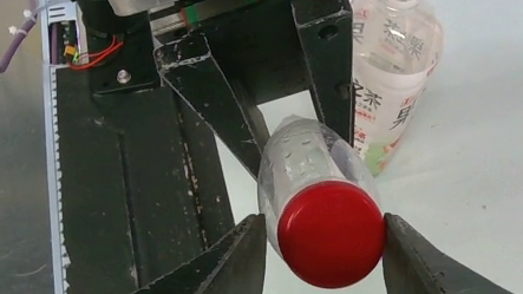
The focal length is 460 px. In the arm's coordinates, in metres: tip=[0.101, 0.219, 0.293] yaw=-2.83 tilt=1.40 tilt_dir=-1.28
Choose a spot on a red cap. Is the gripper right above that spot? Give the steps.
Red cap: at (329, 232)
Spot straight below the gripper: (322, 221)
Error right in the picture ≈ 0.000 m
Error up in the picture ≈ -0.009 m
Picture right, in the arm's axes = (cos(yaw), sin(yaw)) = (cos(-2.83), sin(-2.83)) = (-0.952, -0.307)
Picture up, in the arm's axes = (-sin(yaw), cos(yaw)) = (0.307, -0.952)
Move = error right × picture right + error up × picture up = 0.000 × (-0.952, -0.307) + (-0.009) × (0.307, -0.952) = (-0.003, 0.009) m
Target = tip + move = (0.101, 0.219) + (-0.003, 0.009) = (0.098, 0.228) m
Length of the move = √((-0.003)² + 0.009²) = 0.009 m
Lined up (within 0.02 m)? 0.009 < 0.02, so yes
